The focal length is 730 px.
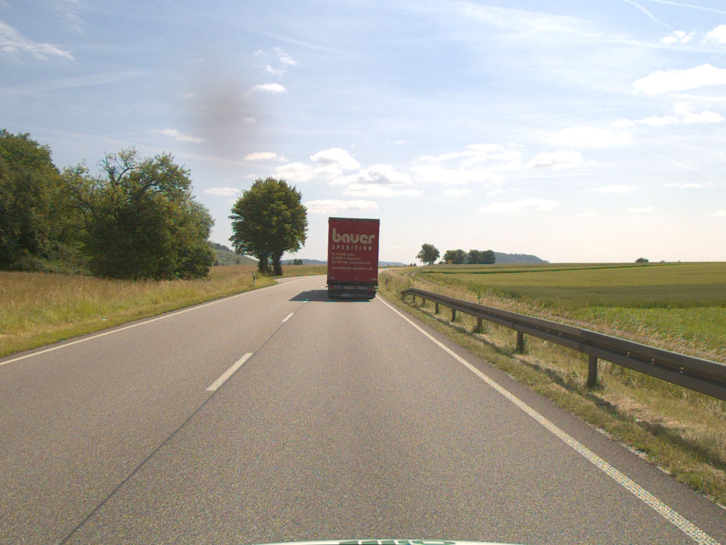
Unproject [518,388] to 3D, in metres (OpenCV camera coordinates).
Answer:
(2.06, 1.46, 9.71)

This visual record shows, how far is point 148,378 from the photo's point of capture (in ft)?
33.7

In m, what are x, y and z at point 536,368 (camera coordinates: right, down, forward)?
(2.63, 1.38, 11.12)

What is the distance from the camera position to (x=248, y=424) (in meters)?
7.23

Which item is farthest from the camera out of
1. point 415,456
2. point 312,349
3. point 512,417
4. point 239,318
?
point 239,318

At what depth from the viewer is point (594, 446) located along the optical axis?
651cm

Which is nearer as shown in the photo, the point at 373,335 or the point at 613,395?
the point at 613,395

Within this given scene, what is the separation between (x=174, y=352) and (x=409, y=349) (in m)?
4.45

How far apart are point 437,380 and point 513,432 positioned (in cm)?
319

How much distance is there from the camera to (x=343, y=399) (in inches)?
344

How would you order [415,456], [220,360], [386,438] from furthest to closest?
1. [220,360]
2. [386,438]
3. [415,456]

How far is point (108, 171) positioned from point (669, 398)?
41886 mm

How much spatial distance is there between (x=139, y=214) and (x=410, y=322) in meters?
27.3

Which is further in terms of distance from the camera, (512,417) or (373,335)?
(373,335)

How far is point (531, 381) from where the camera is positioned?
1028cm

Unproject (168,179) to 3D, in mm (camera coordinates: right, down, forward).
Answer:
(-12343, -5636, 46438)

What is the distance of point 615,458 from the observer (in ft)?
20.0

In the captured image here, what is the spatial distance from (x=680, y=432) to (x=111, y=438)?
5.14 m

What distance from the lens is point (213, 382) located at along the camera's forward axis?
999 cm

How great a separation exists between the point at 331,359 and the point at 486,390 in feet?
12.1

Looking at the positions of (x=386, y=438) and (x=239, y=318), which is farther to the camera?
(x=239, y=318)

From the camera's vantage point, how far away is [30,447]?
6268 millimetres

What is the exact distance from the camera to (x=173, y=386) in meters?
9.57
